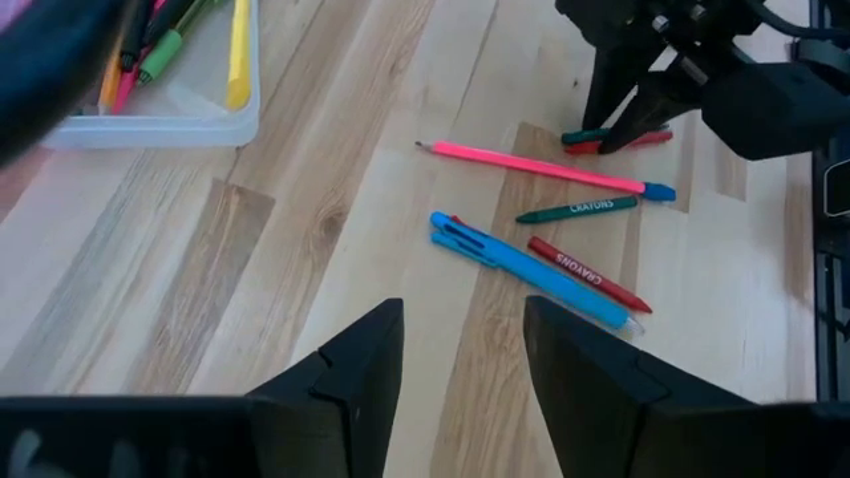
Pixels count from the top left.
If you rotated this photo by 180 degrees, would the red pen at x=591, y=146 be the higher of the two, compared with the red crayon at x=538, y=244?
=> No.
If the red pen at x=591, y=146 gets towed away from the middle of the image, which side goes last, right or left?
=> Left.
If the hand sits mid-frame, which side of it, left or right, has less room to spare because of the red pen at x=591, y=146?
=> Right.
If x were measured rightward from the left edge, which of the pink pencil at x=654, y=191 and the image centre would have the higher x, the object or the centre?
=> The object.
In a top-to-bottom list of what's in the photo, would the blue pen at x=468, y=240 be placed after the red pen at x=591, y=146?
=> Yes.
